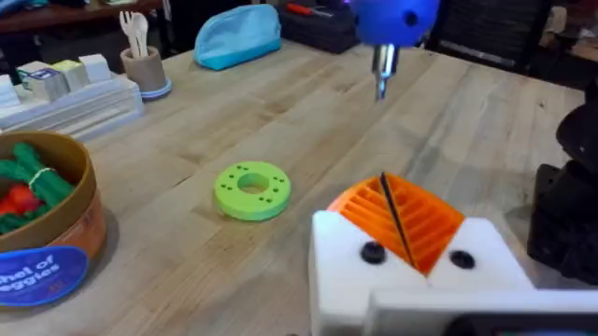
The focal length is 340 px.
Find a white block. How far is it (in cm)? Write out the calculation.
Position in the image: (94, 62)
Endpoints: (90, 55), (102, 80)
Size in the image = √((102 − 90)² + (80 − 55)²) = 28 px
Real size ≈ 3.8 cm
Depth = focal length × real size ÷ size in the image = 340 × 3.8 ÷ 28 = 46.1 cm
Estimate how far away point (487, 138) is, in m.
0.557
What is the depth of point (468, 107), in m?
0.640
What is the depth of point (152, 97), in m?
0.576
